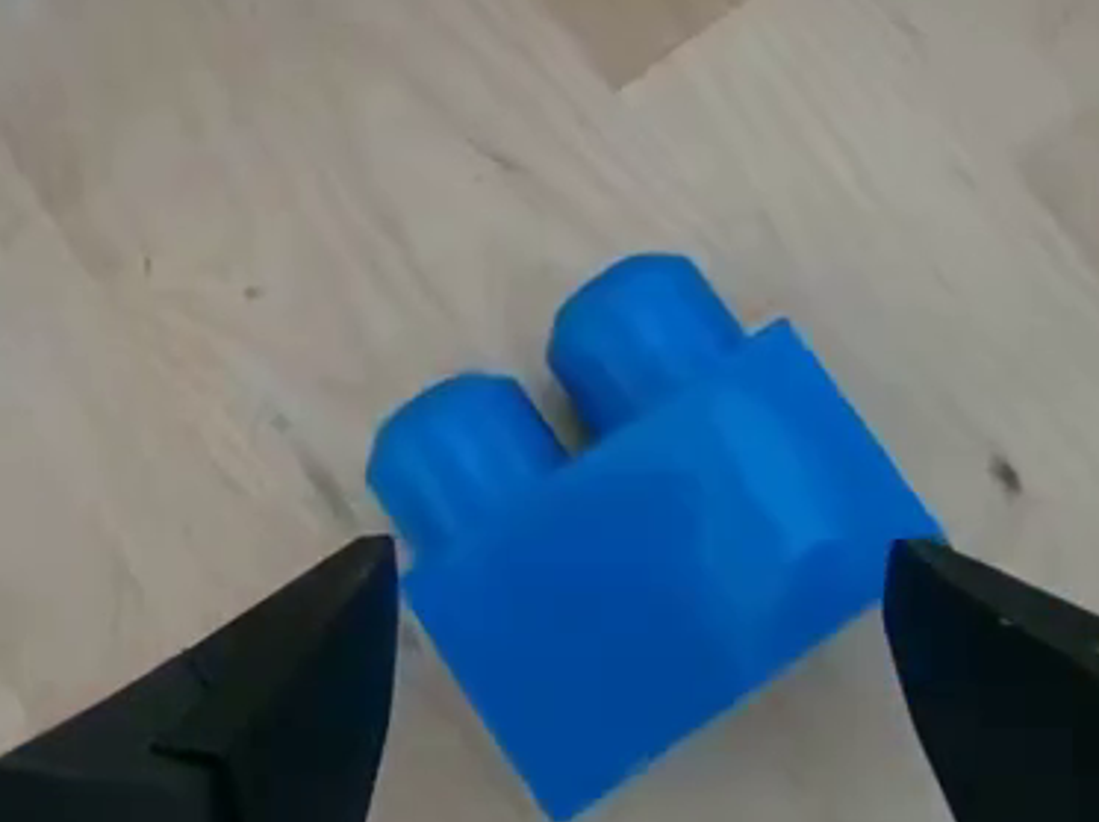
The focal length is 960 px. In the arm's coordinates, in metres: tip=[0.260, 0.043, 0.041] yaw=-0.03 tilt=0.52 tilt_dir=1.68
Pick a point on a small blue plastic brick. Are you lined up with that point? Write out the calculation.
Small blue plastic brick: at (643, 567)
Going straight down, the gripper lands at: (650, 575)
Error right in the image ≈ 0.000 m
Error up in the image ≈ 0.001 m
Image right, in the arm's axes = (cos(yaw), sin(yaw)) = (cos(-0.03), sin(-0.03)) = (1.000, -0.030)
Image up, in the arm's axes = (-sin(yaw), cos(yaw)) = (0.030, 1.000)
Move = error right × image right + error up × image up = 0.000 × (1.000, -0.030) + 0.001 × (0.030, 1.000) = (0.000, 0.001) m
Goal = tip + move = (0.260, 0.043) + (0.000, 0.001) = (0.260, 0.044) m
Length of the move = √(0.000² + 0.001²) = 0.001 m
Lined up (within 0.02 m)? 0.001 < 0.02, so yes
